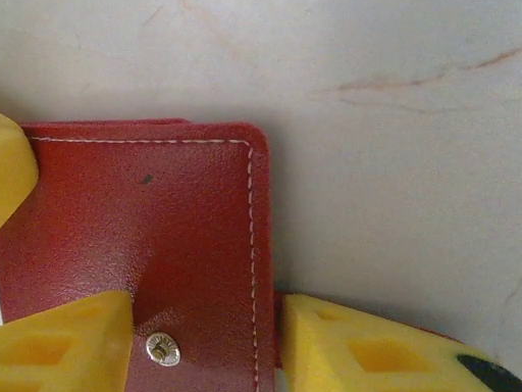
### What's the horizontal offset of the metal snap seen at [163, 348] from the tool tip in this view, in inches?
0.4 inches to the left.

